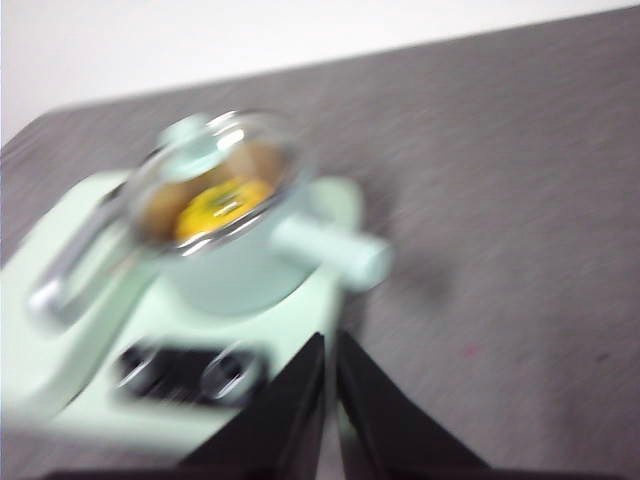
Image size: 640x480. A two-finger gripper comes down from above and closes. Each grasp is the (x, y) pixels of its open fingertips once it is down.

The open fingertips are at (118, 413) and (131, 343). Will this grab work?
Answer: Yes

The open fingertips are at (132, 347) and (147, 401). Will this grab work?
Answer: Yes

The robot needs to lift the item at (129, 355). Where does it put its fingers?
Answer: [[111, 404], [173, 337]]

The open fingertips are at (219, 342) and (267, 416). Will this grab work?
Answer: No

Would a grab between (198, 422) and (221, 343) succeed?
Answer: No

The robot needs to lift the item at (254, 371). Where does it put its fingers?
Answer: [[230, 420], [247, 340]]

